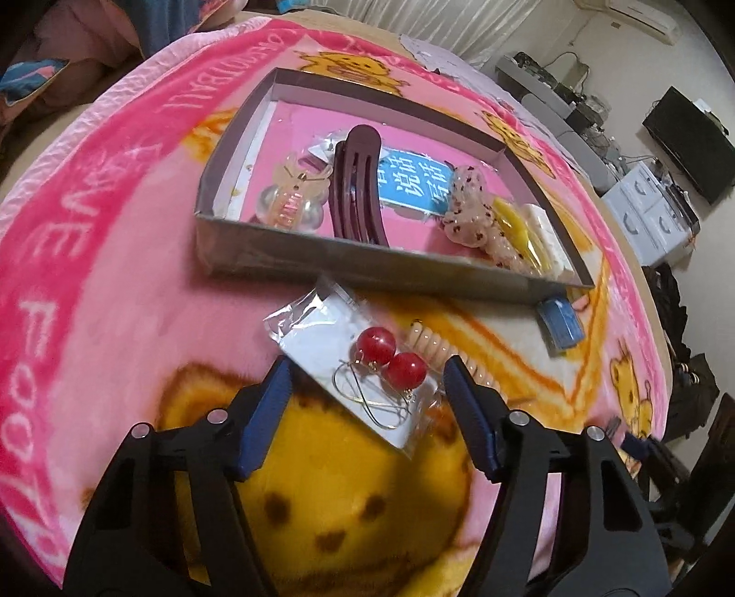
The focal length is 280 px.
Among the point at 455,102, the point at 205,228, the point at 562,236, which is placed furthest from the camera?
the point at 455,102

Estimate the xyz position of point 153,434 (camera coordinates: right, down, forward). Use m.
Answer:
(-0.065, 0.043, 0.060)

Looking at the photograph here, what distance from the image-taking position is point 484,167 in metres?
0.315

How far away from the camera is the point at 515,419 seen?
0.230ft

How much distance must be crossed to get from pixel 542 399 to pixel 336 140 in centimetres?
24.2

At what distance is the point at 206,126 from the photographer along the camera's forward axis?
179mm

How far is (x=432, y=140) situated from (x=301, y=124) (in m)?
0.159

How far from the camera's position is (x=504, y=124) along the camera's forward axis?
0.531 meters

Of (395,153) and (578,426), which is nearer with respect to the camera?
(578,426)

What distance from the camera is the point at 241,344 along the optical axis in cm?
11.2

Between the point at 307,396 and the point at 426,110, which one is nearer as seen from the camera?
the point at 307,396

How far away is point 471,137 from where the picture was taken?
0.981 ft

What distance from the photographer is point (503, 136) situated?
468 mm

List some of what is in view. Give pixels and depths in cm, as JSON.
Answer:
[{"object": "earring packet", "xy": [354, 368], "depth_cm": 11.5}]

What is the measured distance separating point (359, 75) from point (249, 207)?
357mm

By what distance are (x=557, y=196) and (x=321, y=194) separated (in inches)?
18.76

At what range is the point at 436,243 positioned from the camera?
0.194m

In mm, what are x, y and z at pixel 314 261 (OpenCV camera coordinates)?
(-23, -14, 125)
